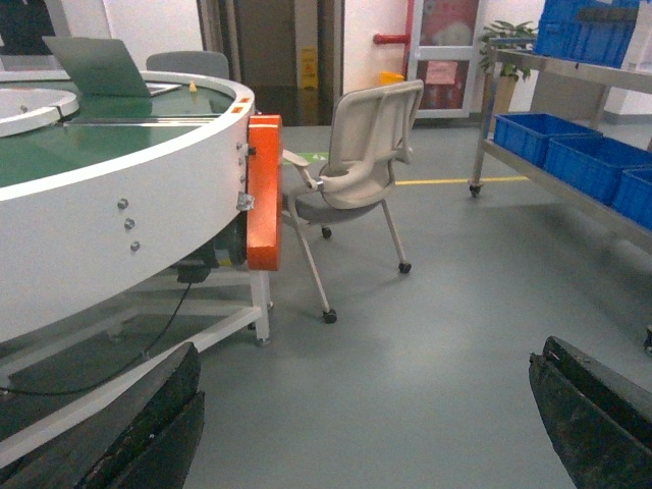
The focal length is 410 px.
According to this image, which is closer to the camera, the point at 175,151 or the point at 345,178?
the point at 175,151

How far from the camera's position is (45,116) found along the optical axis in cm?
112.4

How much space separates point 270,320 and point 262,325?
16.3 centimetres

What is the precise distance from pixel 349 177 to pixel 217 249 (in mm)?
515

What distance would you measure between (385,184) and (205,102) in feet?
2.38

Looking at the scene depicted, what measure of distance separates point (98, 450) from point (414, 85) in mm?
1465

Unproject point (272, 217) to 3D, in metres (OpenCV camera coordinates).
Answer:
(-0.175, -0.105, 1.131)

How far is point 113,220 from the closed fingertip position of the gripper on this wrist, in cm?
76.2

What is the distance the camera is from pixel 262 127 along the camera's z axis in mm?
1117

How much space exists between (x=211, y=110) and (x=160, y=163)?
57.3 centimetres

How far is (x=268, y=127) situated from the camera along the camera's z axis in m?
1.12

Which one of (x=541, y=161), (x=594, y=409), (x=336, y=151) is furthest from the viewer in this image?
(x=541, y=161)

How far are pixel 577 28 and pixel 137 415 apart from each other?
7.996 feet

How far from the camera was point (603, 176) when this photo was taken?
1.70 metres

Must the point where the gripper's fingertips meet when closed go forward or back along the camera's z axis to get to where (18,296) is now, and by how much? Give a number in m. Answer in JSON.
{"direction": "forward", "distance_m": 0.562}

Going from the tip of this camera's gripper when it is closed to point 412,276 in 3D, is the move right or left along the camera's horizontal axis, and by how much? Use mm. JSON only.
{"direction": "right", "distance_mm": 342}

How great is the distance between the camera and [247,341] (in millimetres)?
1547

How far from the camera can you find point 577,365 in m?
0.09

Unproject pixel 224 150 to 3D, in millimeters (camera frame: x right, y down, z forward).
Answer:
(-267, -253, 985)

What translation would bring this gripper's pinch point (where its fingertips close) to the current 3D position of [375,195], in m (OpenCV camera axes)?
(0.140, -0.254, 1.476)

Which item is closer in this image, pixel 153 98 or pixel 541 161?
pixel 153 98

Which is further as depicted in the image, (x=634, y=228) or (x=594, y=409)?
(x=634, y=228)

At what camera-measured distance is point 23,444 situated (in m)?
0.99

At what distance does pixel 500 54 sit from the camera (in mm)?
2286

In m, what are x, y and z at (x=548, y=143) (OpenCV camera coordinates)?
(1.047, -0.558, 2.029)

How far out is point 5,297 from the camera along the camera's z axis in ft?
2.13

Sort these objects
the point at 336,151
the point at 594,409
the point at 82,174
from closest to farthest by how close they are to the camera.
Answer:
the point at 594,409 < the point at 82,174 < the point at 336,151
